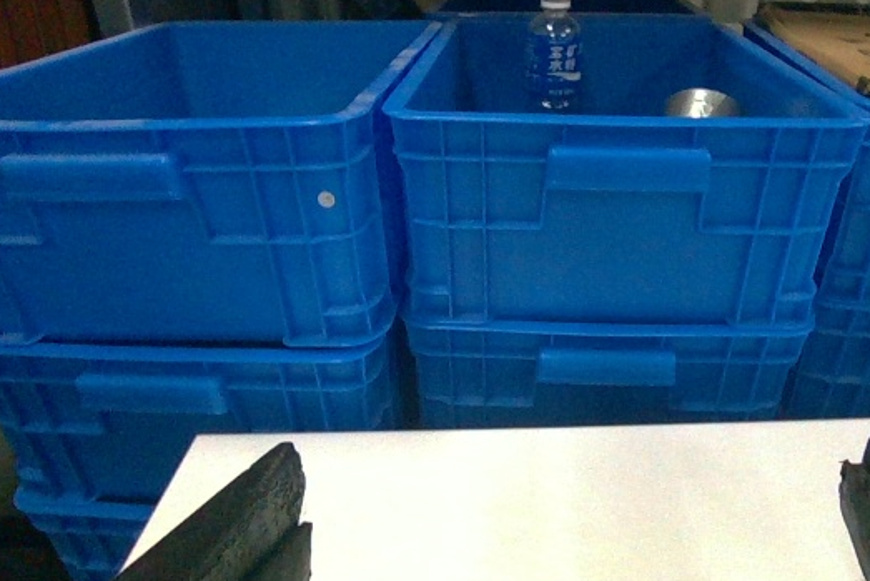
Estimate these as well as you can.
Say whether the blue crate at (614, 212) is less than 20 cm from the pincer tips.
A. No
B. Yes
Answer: A. No
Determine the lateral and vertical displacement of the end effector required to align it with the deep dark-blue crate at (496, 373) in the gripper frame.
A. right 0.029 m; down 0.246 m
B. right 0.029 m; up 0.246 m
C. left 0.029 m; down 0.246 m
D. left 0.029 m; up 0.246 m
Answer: C. left 0.029 m; down 0.246 m
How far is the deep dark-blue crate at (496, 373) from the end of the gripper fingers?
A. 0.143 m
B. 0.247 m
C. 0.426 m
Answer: C. 0.426 m
